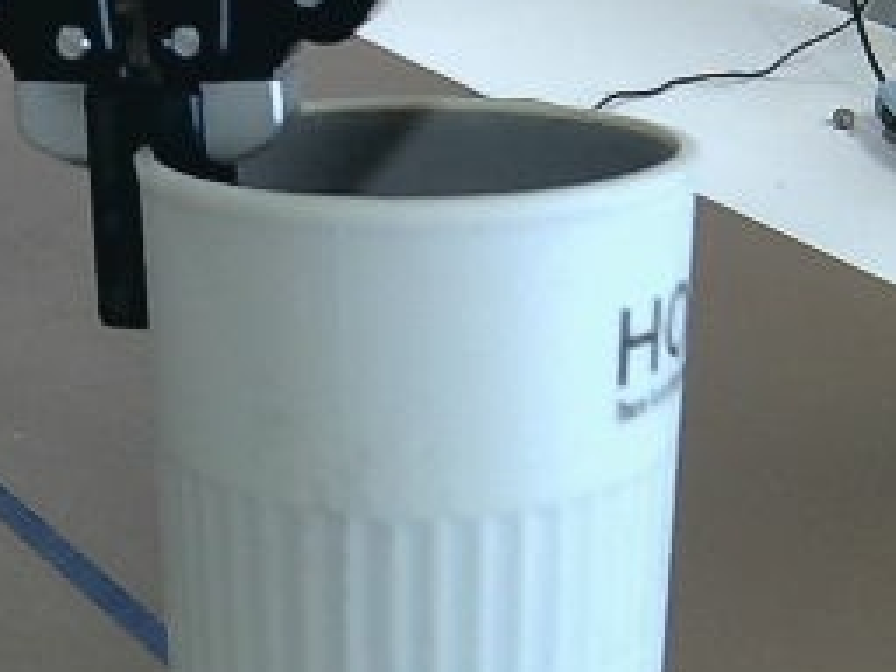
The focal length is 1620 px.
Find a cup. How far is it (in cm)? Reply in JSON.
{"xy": [421, 327], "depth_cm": 20.8}
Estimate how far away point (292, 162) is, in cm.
25.4
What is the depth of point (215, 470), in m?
0.229
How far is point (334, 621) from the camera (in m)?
0.224
